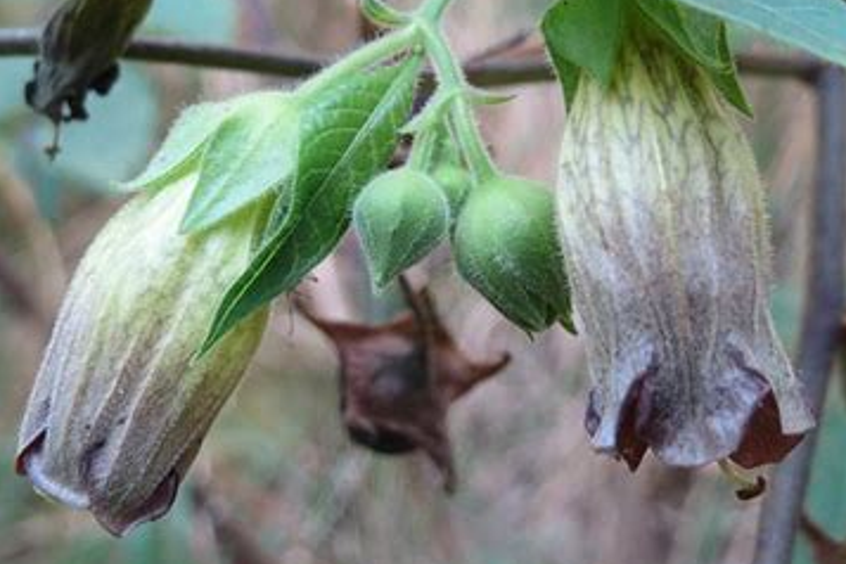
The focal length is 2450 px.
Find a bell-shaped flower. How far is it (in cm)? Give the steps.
Pixel: (136, 363)
Edges: (84, 505), (193, 174)
Apparent span = √((193 − 84)² + (505 − 174)²) = 348 px
True span ≈ 2.3 cm
Distance from the camera = focal length × true span ÷ apparent span = 2450 × 2.3 ÷ 348 = 16.2 cm
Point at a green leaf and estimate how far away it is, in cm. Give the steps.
Pixel: (323, 183)
Edges: (202, 351), (408, 60)
Apparent span = √((408 − 202)² + (351 − 60)²) = 357 px
True span ≈ 2.3 cm
Distance from the camera = focal length × true span ÷ apparent span = 2450 × 2.3 ÷ 357 = 15.8 cm
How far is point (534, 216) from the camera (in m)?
0.159
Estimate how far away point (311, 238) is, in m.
0.156
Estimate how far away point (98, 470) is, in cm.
16.0
